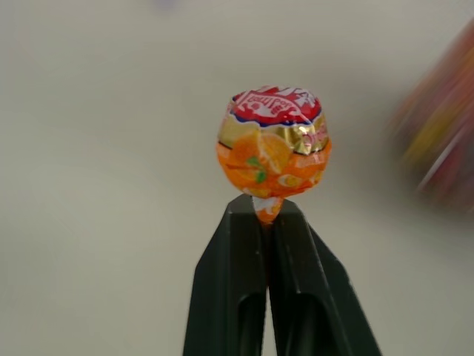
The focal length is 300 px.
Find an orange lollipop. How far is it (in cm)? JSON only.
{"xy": [272, 148], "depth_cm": 6.9}
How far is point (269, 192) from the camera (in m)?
0.072
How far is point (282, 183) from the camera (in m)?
0.071
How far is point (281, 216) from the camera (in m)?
0.075
